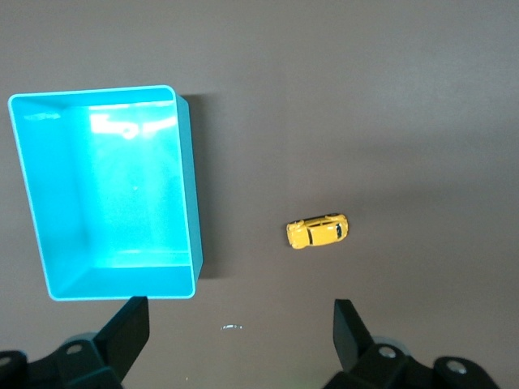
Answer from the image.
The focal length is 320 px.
Input: As seen in this image, should the gripper go down or up to line up with the bin @ <187, 186>?
Output: Up.
Input: Does the car appear to the right of the jaws? (Y/N)
Output: Y.
Input: In the wrist camera image, does the car need to be moved right or left to be at the bin @ <187, 186>?
Output: Left.
